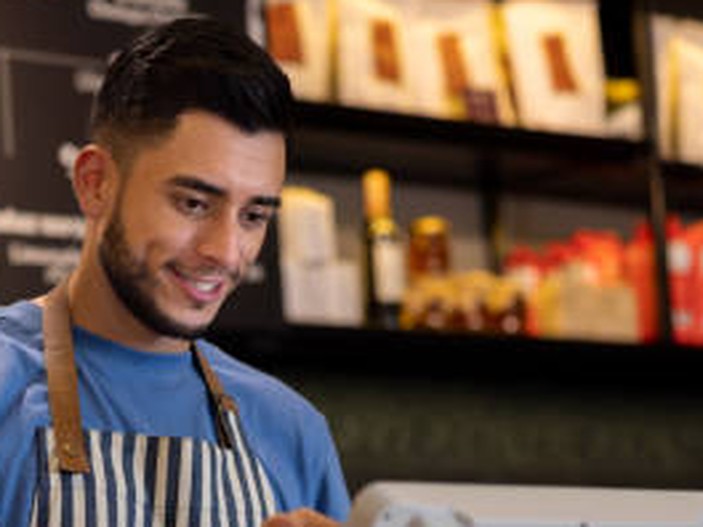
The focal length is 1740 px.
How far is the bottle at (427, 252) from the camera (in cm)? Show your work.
Endpoints: (430, 215), (430, 276)
Actual size ~ 12.4 cm
Size in pixels = 276 - 215 = 61 px
Distance from the camera = focal length * actual size / size in pixels = 1740 * 12.4 / 61 = 353.7 cm
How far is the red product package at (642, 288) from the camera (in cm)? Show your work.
Endpoints: (638, 223), (647, 341)
Actual size ~ 25.0 cm
Size in pixels = sqrt((647 - 638)**2 + (341 - 223)**2) = 118 px
Distance from the camera = focal length * actual size / size in pixels = 1740 * 25.0 / 118 = 368.6 cm
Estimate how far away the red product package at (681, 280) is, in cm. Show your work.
Endpoints: (680, 219), (686, 344)
Actual size ~ 26.6 cm
Size in pixels = sqrt((686 - 680)**2 + (344 - 219)**2) = 125 px
Distance from the camera = focal length * actual size / size in pixels = 1740 * 26.6 / 125 = 370.3 cm
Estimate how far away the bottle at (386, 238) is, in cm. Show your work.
Endpoints: (381, 169), (387, 328)
Actual size ~ 31.3 cm
Size in pixels = sqrt((387 - 381)**2 + (328 - 169)**2) = 159 px
Distance from the camera = focal length * actual size / size in pixels = 1740 * 31.3 / 159 = 342.5 cm
